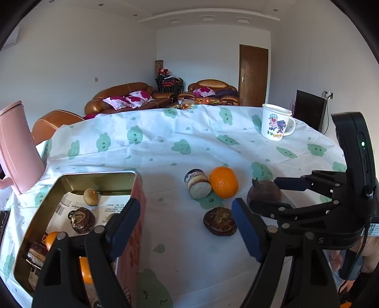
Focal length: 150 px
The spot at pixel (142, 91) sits 2.871 m from the camera.
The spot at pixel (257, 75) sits 3.292 m from the camera.
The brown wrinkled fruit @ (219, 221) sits 0.148 m from the camera.
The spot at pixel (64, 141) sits 0.312 m from the camera.
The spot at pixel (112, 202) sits 0.193 m from the camera.
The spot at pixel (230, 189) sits 0.186 m from the camera.
